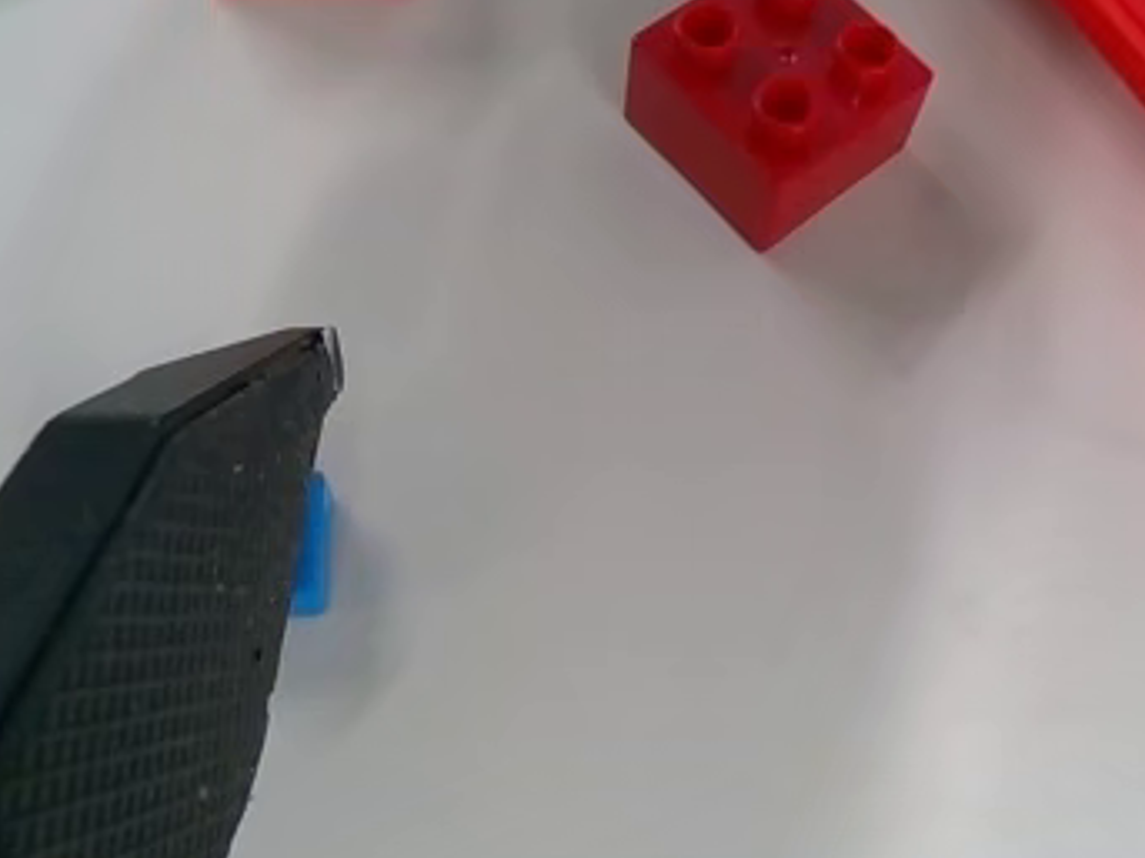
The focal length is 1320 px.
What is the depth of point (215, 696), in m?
0.08
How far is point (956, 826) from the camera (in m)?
0.15
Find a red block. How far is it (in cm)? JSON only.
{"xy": [769, 91], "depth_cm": 18.2}
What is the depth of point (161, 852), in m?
0.07
